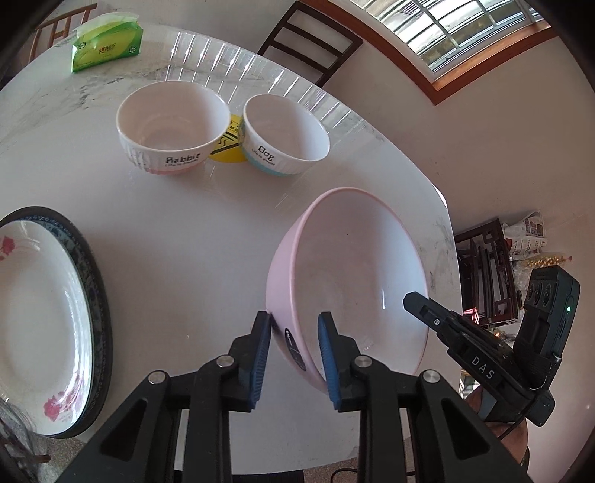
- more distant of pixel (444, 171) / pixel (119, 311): pixel (444, 171)
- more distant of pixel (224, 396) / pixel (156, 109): pixel (156, 109)
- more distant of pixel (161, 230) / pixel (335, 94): pixel (335, 94)
